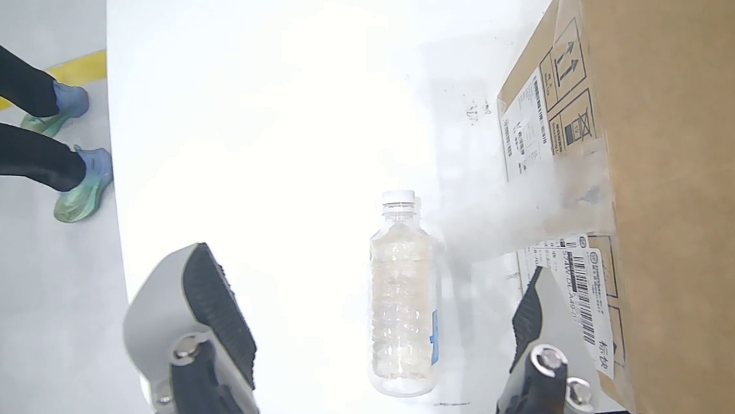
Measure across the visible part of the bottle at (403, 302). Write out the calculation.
True size ≈ 18.0 cm
Edges: (403, 396), (404, 190)
Apparent size = √((404 − 403)² + (396 − 190)²) = 206 px
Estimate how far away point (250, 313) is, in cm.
34.1
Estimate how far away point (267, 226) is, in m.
0.333
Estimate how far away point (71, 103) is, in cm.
98.0
